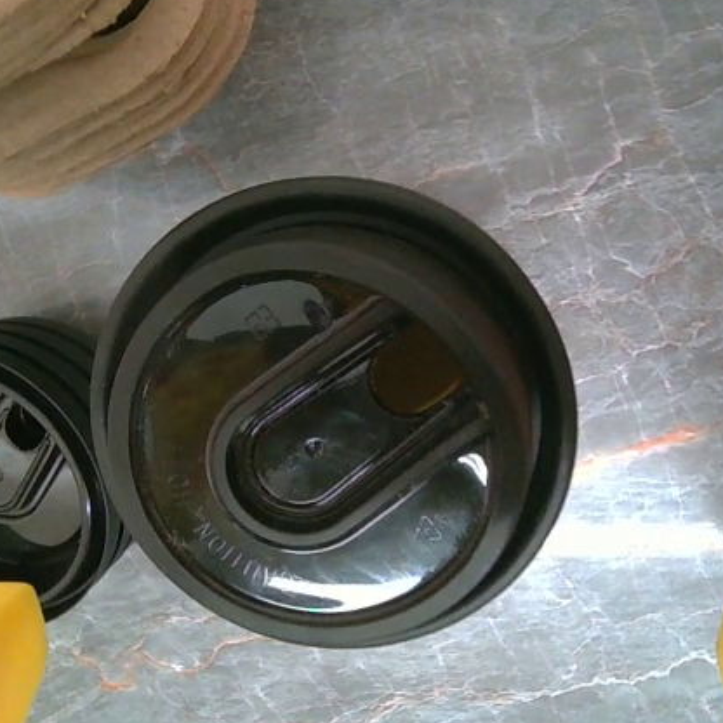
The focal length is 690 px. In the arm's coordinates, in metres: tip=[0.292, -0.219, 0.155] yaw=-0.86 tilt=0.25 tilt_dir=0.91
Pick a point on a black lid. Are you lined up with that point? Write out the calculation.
Black lid: pixel (336, 451)
Spot straight below the gripper: (387, 543)
Error right in the image ≈ -0.009 m
Error up in the image ≈ 0.016 m
Image right, in the arm's axes = (cos(yaw), sin(yaw)) = (cos(-0.86), sin(-0.86)) = (0.652, -0.758)
Image up, in the arm's axes = (-sin(yaw), cos(yaw)) = (0.758, 0.652)
Move = error right × image right + error up × image up = -0.009 × (0.652, -0.758) + 0.016 × (0.758, 0.652) = (0.006, 0.017) m
Goal = tip + move = (0.292, -0.219) + (0.006, 0.017) = (0.298, -0.202) m
Length of the move = √(0.006² + 0.017²) = 0.018 m
Lined up (within 0.02 m)? 0.018 < 0.02, so yes
